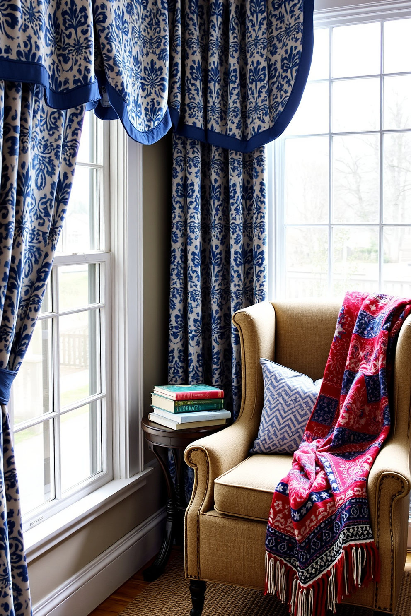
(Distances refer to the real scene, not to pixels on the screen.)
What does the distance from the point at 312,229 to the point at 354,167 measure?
14.0 inches

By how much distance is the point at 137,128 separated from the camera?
2.23 meters

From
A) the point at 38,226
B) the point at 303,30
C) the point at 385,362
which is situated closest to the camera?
the point at 38,226

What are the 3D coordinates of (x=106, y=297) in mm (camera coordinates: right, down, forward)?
(-421, -45, 2457)

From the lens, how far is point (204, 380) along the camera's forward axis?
2.84 metres

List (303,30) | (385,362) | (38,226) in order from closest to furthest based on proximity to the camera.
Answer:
1. (38,226)
2. (385,362)
3. (303,30)

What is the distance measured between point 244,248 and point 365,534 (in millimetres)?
1481

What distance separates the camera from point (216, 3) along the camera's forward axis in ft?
8.64

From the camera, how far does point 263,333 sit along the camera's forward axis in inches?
98.0

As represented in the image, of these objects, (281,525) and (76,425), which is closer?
(281,525)

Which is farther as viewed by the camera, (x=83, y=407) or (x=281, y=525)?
(x=83, y=407)

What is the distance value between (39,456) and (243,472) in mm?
742

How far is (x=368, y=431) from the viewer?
83.7 inches

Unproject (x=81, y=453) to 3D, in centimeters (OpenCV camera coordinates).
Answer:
(-51, 60, 236)

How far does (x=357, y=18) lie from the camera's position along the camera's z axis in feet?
8.71

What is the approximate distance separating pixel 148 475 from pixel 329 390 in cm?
97

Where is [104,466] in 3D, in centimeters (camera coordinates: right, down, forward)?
(-44, 69, 250)

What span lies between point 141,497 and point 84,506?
0.49m

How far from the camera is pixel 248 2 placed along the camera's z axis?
262cm

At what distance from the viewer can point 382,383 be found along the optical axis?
2117 millimetres

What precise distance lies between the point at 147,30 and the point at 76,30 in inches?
25.8

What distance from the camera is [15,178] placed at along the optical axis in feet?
5.40

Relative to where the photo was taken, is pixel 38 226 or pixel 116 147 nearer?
pixel 38 226
